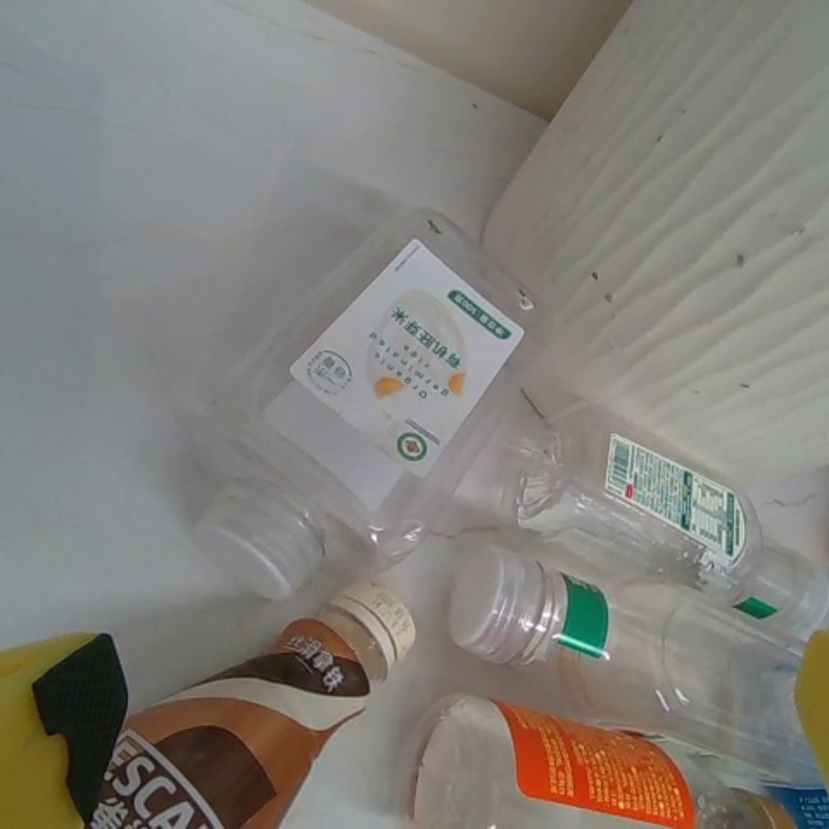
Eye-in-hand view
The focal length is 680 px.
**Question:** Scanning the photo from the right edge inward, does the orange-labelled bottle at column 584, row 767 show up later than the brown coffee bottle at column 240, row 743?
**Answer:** no

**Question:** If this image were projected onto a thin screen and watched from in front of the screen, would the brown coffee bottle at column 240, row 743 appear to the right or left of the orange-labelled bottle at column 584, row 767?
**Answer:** left

